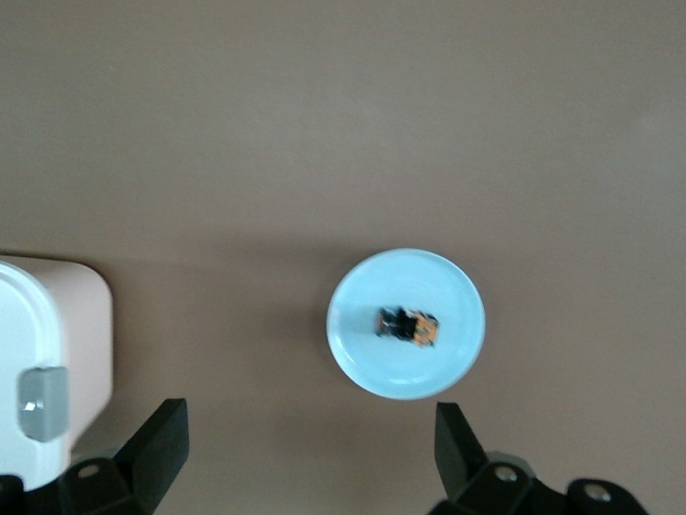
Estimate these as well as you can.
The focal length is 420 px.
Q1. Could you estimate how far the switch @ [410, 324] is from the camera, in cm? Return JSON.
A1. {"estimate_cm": 49.1}

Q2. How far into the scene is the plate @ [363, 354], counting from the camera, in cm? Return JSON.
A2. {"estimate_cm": 52.2}

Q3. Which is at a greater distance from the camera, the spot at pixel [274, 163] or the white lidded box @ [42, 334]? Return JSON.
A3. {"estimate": "spot at pixel [274, 163]"}

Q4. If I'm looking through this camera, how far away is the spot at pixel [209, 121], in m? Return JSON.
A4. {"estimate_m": 0.480}

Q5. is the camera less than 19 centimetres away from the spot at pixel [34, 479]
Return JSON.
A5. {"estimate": false}

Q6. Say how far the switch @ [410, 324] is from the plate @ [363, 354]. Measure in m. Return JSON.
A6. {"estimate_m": 0.075}

